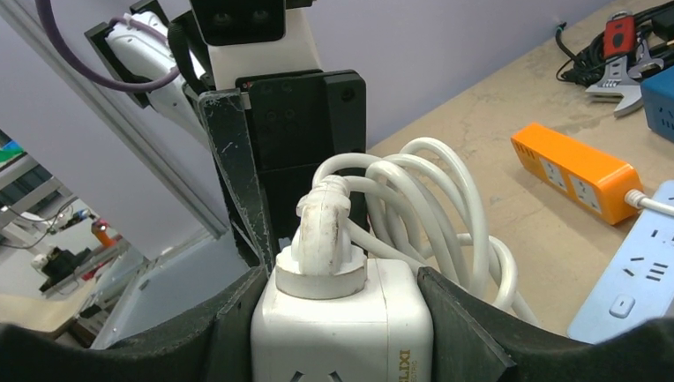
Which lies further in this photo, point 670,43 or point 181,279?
point 181,279

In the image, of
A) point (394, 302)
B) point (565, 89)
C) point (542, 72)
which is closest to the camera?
point (394, 302)

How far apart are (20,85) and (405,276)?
0.869 metres

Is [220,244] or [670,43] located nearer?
[670,43]

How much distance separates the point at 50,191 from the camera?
1.066 meters

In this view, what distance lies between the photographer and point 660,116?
1.188 ft

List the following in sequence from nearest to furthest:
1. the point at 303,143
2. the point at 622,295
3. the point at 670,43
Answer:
the point at 303,143
the point at 622,295
the point at 670,43

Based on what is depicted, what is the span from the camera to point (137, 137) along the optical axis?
0.732 metres

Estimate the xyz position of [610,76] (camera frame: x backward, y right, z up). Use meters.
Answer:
(-0.479, 0.352, 0.148)

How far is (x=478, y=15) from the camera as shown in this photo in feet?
2.264

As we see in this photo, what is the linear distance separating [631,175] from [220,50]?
13.08 inches

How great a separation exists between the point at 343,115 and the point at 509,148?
0.382 meters

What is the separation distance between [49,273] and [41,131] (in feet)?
3.195

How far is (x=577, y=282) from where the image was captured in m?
0.313

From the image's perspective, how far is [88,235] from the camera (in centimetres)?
147.4

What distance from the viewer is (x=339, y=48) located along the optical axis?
2.291ft

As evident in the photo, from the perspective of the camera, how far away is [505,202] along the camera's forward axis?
0.435m

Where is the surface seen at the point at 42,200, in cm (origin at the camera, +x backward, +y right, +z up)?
(-115.6, -87.7, -2.9)

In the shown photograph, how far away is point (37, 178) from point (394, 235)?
1.281 metres

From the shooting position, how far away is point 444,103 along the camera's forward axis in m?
0.755

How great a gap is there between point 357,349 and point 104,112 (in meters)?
0.760

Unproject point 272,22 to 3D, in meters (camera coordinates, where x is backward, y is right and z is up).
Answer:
(-0.187, -0.031, 0.082)

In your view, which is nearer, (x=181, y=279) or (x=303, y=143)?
(x=303, y=143)
